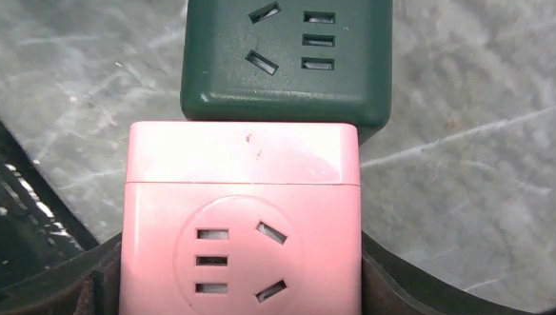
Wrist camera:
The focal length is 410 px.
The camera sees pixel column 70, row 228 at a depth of 20.4 centimeters.
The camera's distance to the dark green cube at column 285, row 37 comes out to 11.4 centimeters.
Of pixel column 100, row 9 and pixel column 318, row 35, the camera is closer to pixel column 318, row 35.
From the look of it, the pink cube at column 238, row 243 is 10.0 centimeters from the camera.
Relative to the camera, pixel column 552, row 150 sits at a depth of 20.4 centimeters.
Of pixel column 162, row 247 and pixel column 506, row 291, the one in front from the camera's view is pixel column 162, row 247.
